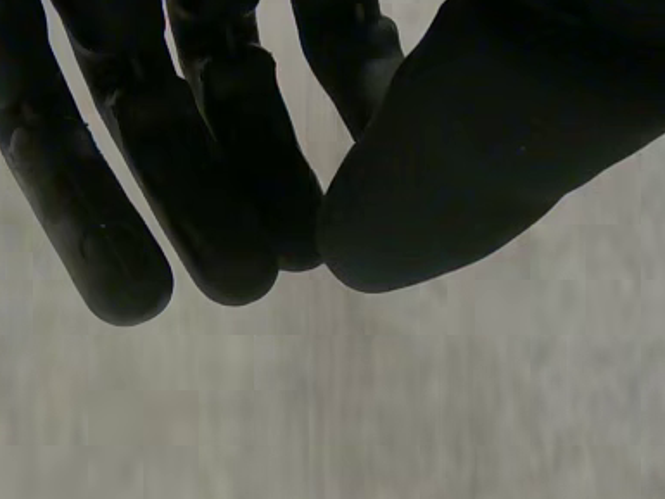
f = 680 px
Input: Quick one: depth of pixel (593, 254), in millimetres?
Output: 685 mm.
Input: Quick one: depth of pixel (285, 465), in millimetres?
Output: 563 mm.
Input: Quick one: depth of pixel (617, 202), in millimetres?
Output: 706 mm.
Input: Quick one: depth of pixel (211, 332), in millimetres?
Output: 575 mm.
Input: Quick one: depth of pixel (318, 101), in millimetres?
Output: 654 mm.
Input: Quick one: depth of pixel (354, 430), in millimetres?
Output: 585 mm.
